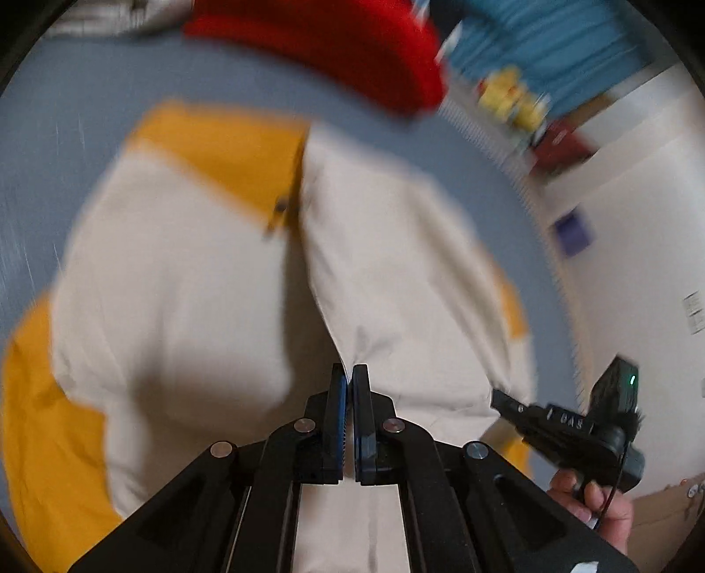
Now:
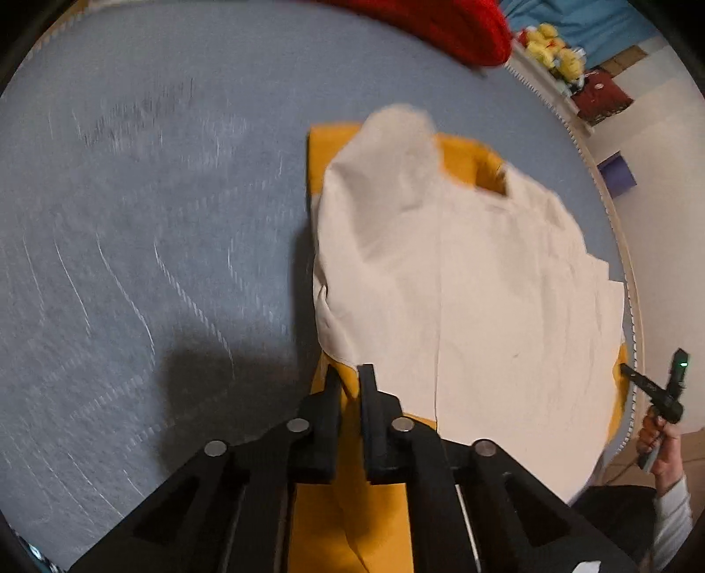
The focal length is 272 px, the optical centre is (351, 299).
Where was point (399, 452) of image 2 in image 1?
on the gripper
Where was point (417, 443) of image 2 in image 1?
on the gripper
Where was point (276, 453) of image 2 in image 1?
on the gripper
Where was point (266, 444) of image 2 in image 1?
on the gripper
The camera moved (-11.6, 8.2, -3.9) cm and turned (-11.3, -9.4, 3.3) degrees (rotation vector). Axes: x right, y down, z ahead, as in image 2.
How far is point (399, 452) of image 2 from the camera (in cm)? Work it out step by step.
In image 1: it moves with the camera, so can't triangulate
Depth by eye ≈ 7.2 cm
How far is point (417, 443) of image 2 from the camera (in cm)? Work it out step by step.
In image 1: it moves with the camera, so can't triangulate
Depth by eye ≈ 7.0 cm
